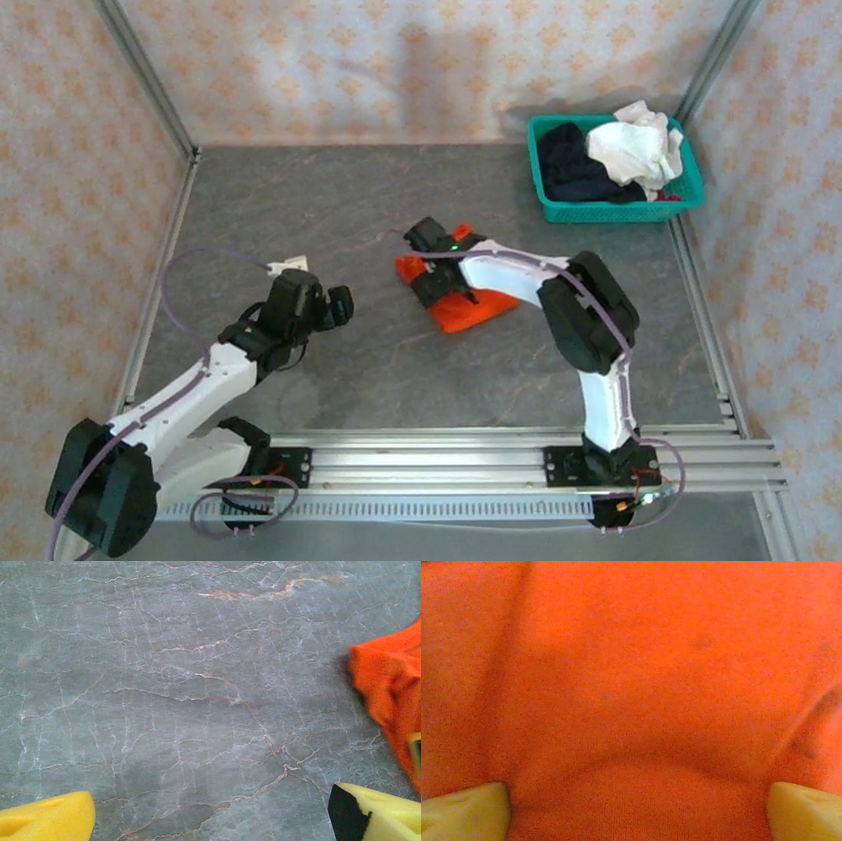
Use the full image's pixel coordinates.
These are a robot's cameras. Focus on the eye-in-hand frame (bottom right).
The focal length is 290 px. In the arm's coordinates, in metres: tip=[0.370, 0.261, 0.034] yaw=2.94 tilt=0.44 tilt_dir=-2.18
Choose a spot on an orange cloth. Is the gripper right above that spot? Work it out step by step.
Orange cloth: pixel (642, 644)
Spot straight below the gripper: (638, 796)
Error right in the image ~ 0.000 m
Error up in the image ~ 0.048 m
Image right, in the arm's axes = (cos(yaw), sin(yaw)) = (cos(2.94), sin(2.94)) = (-0.980, 0.200)
Image up, in the arm's axes = (-sin(yaw), cos(yaw)) = (-0.200, -0.980)
Move = error right * image right + error up * image up = 0.000 * (-0.980, 0.200) + 0.048 * (-0.200, -0.980) = (-0.010, -0.047) m
Goal = tip + move = (0.370, 0.261) + (-0.010, -0.047) = (0.360, 0.214) m
Distance to move = sqrt((-0.010)**2 + (-0.047)**2) = 0.048 m
Lined up (within 0.02 m)? 0.048 >= 0.02, so no
